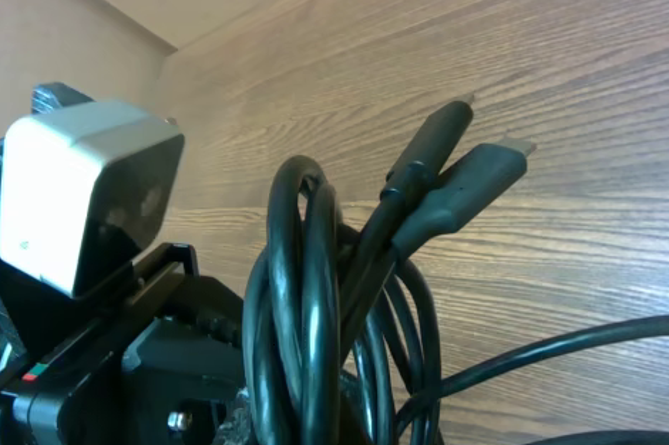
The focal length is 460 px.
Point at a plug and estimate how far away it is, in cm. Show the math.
Position in the image: (490, 168)
Edge pixels: (443, 174), (476, 213)
Apparent span = sqrt((476 - 443)**2 + (213 - 174)**2) = 51 px
Real span ~ 1.1 cm
Distance from the camera = focal length * real span / apparent span = 460 * 1.1 / 51 = 9.9 cm
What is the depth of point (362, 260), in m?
0.09
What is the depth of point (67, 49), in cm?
91.5
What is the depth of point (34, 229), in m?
0.11
